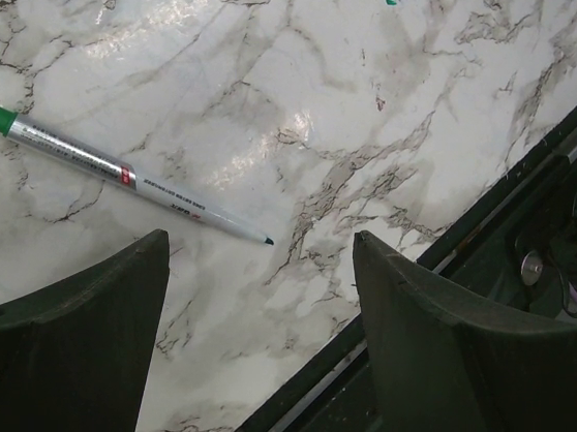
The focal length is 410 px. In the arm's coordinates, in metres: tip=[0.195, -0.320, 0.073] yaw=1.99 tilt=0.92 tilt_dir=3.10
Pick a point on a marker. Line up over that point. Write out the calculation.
Marker: pixel (18, 127)
Going straight down, the gripper lands at: (207, 218)
Gap right in the picture ≈ -0.078 m
Gap up in the picture ≈ 0.042 m
Picture right, in the arm's axes = (cos(yaw), sin(yaw)) = (cos(1.99), sin(1.99)) = (-0.407, 0.913)
Picture up, in the arm's axes = (-sin(yaw), cos(yaw)) = (-0.913, -0.407)
Move = gap right · picture right + gap up · picture up = -0.078 · (-0.407, 0.913) + 0.042 · (-0.913, -0.407) = (-0.007, -0.088) m
New position = tip + move = (0.195, -0.320) + (-0.007, -0.088) = (0.188, -0.408) m
Distance to move = √((-0.007)² + (-0.088)²) = 0.088 m
Lined up already (within 0.02 m)? 0.088 ≥ 0.02, so no
